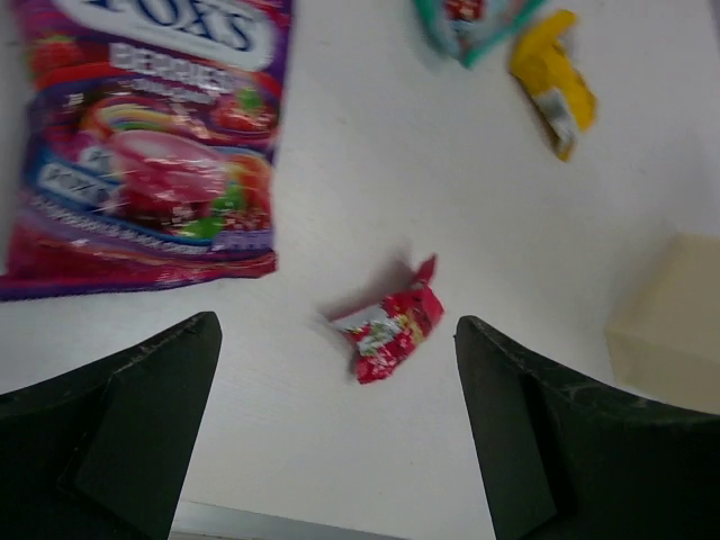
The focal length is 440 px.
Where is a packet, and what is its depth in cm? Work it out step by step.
Pixel: (155, 107)
Endpoints: (27, 145), (275, 154)
Size in the image = √((275 - 27)² + (154 - 145)²) = 248 px
Real size ≈ 11.1 cm
Distance = focal length · real size / size in the image = 440 · 11.1 / 248 = 19.7 cm
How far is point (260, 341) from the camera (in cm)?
28.8
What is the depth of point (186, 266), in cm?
22.8
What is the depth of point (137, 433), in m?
0.094
